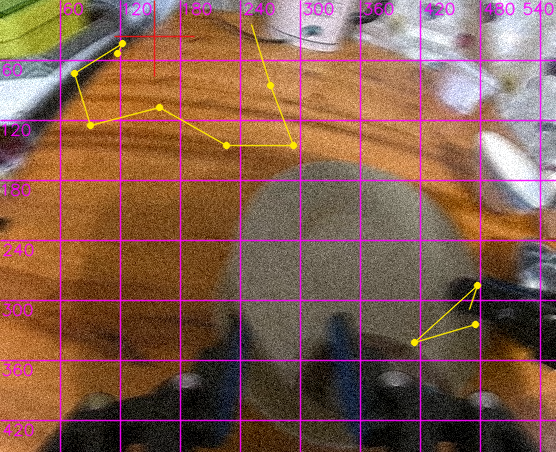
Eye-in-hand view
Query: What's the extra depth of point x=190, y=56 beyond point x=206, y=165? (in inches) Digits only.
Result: 4.6
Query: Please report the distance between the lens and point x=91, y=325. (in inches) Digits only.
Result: 5.7
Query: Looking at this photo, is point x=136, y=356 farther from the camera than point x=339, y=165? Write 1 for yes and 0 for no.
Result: 0
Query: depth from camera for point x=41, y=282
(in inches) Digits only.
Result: 5.9
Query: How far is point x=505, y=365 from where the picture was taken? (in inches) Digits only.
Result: 7.1
